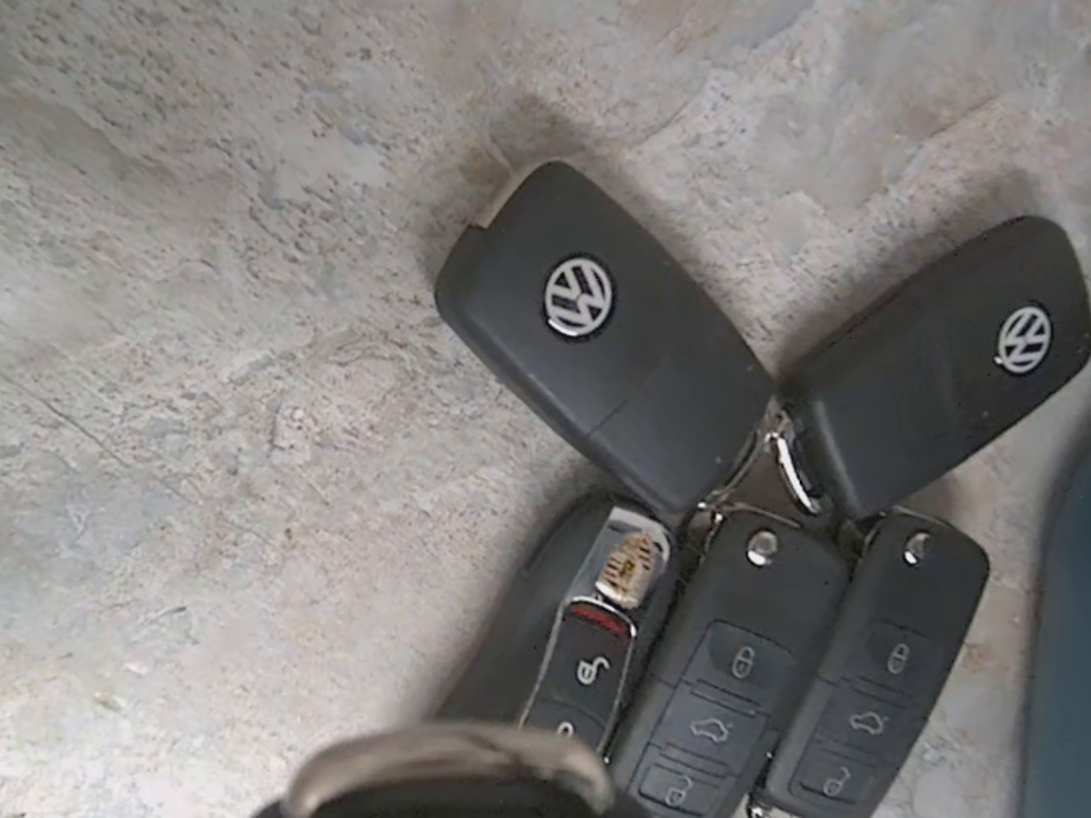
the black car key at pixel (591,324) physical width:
0.033 m
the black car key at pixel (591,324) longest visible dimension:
0.061 m
